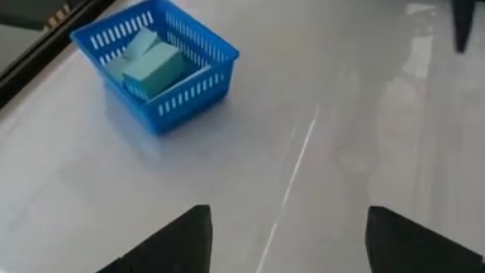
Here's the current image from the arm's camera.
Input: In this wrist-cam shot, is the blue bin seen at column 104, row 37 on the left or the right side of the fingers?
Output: Left
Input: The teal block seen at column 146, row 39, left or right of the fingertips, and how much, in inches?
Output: 5.2in to the left
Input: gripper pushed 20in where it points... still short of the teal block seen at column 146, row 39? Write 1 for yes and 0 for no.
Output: 0
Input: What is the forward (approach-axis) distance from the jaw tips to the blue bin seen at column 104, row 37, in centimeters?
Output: 37.3cm
